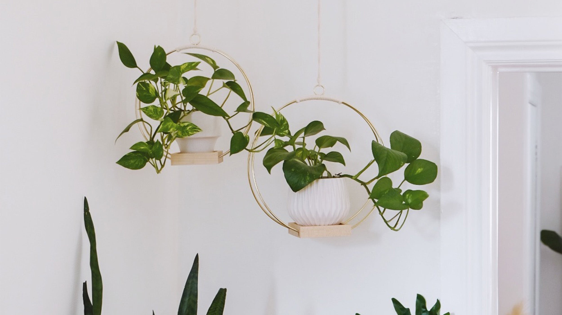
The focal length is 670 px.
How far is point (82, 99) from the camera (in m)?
1.052
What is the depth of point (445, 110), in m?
1.312
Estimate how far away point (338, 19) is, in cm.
135.2
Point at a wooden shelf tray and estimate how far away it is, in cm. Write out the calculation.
Location: (320, 230)
Edge pixels: (289, 230), (351, 230)
Size in pixels = 351 - 289 = 62 px
Actual size ≈ 10.8 cm
Depth = focal length * actual size / size in pixels = 670 * 10.8 / 62 = 116.7 cm
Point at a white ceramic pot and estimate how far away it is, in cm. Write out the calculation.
Location: (320, 203)
Edge pixels: (289, 212), (348, 194)
Size in pixels = sqrt((348 - 289)^2 + (212 - 194)^2) = 62 px
Actual size ≈ 10.9 cm
Depth = focal length * actual size / size in pixels = 670 * 10.9 / 62 = 117.8 cm
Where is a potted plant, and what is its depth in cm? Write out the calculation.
Location: (330, 186)
Edge pixels: (263, 159), (431, 181)
Size in pixels = sqrt((431 - 263)^2 + (181 - 159)^2) = 169 px
Actual size ≈ 29.7 cm
Depth = focal length * actual size / size in pixels = 670 * 29.7 / 169 = 117.7 cm
